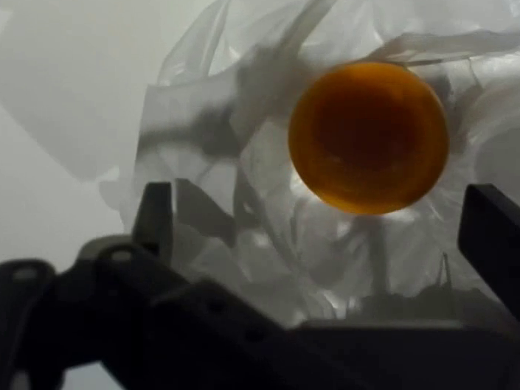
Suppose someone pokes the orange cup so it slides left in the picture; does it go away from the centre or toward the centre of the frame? toward the centre
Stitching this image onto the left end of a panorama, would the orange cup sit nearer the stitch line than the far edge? yes
